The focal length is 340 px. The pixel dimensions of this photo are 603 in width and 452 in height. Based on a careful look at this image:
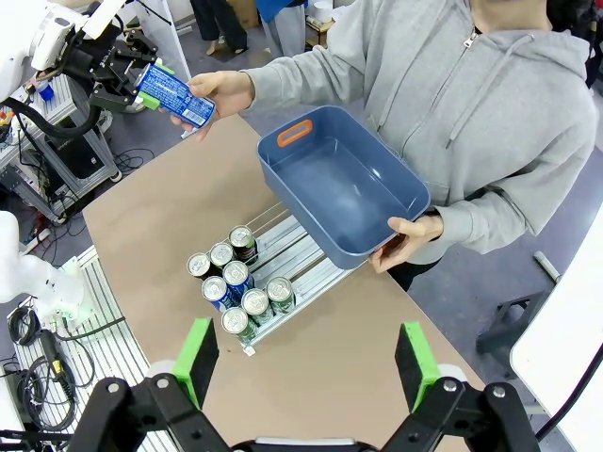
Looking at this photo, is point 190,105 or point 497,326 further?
point 497,326

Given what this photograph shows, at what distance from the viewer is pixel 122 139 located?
7.196 feet

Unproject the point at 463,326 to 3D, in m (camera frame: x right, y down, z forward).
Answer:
(0.856, 0.481, 1.595)

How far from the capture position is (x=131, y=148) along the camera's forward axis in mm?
2149

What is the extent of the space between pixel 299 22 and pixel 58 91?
156.1 cm

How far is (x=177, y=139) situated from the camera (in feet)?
7.06

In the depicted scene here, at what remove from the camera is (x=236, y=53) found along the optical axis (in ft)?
8.42

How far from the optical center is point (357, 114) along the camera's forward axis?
2.20 meters

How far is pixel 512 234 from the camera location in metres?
0.57

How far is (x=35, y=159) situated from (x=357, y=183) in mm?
2158

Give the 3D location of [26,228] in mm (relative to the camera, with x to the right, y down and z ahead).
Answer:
(-1993, -47, 1895)

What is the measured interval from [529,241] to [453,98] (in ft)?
5.78

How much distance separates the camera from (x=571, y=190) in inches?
75.65

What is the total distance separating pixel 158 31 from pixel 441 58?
196.6 cm

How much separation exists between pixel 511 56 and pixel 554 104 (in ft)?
0.32

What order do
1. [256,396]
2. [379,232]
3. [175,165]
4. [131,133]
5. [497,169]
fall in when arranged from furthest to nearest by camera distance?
[131,133], [175,165], [256,396], [379,232], [497,169]

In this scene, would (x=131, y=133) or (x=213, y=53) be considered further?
(x=213, y=53)

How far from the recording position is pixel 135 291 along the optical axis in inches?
31.44

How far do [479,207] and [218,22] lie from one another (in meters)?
2.61

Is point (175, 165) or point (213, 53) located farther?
point (213, 53)

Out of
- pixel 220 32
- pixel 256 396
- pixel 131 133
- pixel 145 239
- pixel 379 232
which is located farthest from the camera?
pixel 220 32

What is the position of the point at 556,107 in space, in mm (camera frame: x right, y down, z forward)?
(382, -189, 375)

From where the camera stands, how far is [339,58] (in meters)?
0.62
